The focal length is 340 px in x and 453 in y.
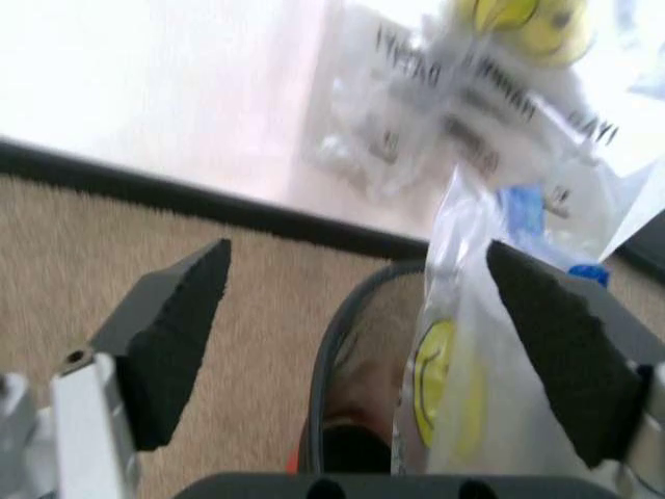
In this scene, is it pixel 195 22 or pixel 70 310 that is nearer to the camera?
pixel 195 22

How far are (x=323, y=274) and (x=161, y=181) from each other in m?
0.27

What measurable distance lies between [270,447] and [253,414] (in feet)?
0.13

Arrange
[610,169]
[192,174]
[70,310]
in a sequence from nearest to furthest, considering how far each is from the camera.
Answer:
[610,169] < [70,310] < [192,174]

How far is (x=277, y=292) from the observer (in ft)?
1.75

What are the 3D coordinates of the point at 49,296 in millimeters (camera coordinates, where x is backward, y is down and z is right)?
(-422, 40, -353)

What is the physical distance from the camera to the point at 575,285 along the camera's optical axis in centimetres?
9.0

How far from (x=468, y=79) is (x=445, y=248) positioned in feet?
0.66

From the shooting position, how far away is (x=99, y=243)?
0.47 m

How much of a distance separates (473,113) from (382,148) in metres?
0.13

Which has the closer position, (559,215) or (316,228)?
(559,215)

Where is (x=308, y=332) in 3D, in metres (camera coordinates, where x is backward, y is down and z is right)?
(-0.519, 0.090, -0.032)

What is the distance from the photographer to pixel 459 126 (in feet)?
1.38

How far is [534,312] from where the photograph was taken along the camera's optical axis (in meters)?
0.10

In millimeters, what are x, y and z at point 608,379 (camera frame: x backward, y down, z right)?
(-75, 21, 63)

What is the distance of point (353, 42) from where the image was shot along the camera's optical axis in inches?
12.47

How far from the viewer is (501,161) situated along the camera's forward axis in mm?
409

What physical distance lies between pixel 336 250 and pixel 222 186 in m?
0.21

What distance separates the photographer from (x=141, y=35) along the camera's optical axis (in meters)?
0.37

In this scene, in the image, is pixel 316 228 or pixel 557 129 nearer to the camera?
pixel 557 129

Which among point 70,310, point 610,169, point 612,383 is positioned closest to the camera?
point 612,383

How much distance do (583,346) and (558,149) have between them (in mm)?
356

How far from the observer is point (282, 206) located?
543 mm
